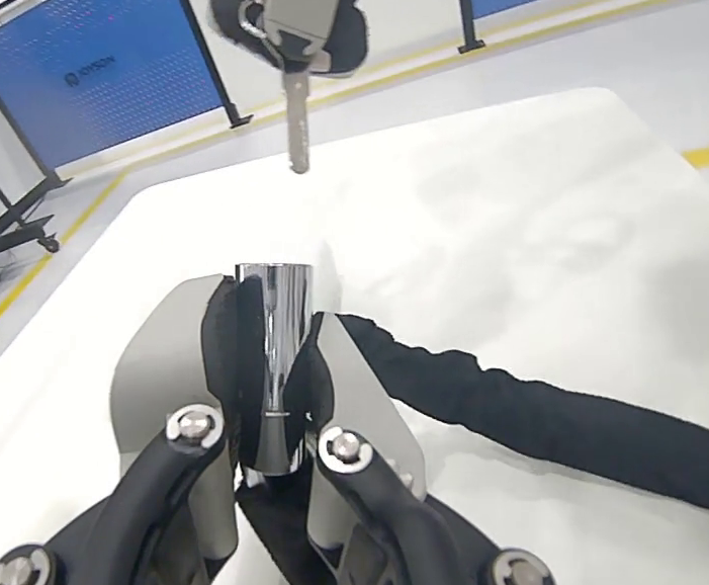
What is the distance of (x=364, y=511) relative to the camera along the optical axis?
78mm

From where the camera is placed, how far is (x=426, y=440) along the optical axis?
255mm

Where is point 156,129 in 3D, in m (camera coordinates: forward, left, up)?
(3.118, 1.308, 1.094)

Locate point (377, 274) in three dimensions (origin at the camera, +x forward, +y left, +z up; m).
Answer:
(0.386, -0.017, 0.013)

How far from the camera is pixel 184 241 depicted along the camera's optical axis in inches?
20.09

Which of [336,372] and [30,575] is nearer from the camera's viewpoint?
[30,575]

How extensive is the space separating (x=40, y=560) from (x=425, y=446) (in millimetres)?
210

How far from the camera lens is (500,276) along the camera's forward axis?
354mm

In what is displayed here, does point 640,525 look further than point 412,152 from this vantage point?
No

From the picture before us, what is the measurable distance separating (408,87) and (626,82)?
1039mm

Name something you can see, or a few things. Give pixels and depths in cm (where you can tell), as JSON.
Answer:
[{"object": "lock", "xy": [272, 368], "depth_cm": 11.1}, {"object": "key", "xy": [294, 128]}]

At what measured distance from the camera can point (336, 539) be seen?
0.084 metres

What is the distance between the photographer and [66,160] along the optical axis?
3265mm

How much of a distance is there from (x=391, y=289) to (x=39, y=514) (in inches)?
10.51

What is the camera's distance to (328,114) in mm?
2713

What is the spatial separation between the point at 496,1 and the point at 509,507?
2988 millimetres

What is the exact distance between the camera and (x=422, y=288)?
36.2 centimetres

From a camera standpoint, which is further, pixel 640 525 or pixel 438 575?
pixel 640 525
